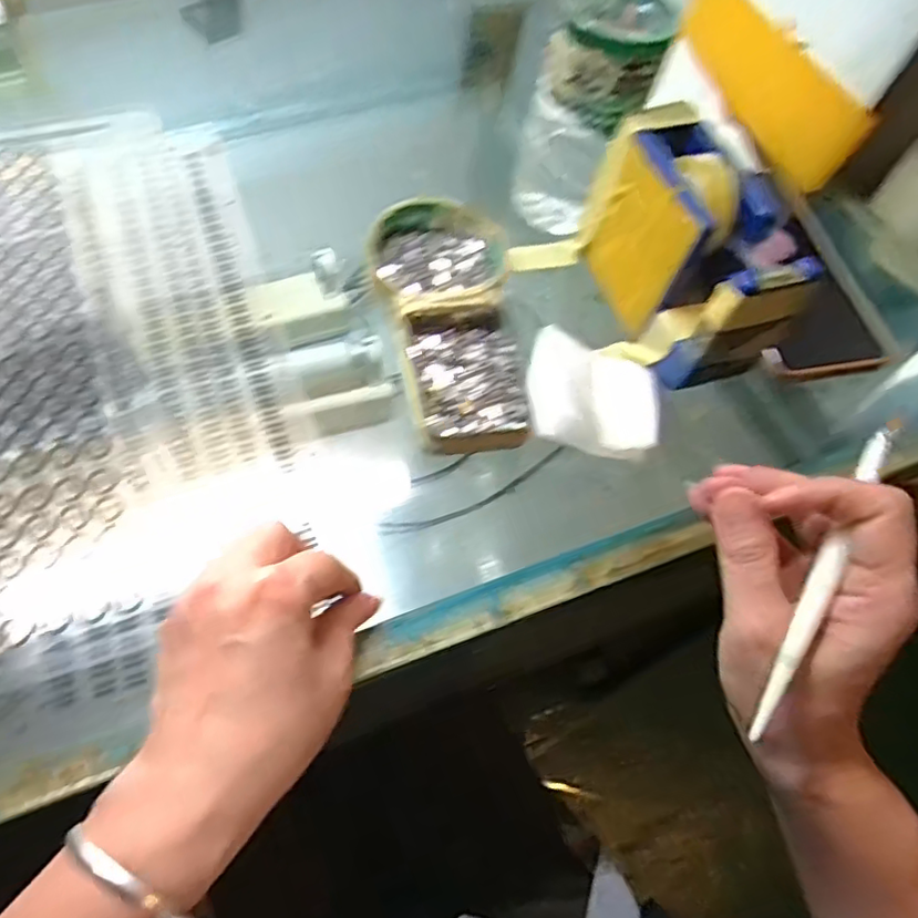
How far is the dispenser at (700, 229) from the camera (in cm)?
36.1
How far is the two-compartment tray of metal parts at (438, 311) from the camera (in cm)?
38.0
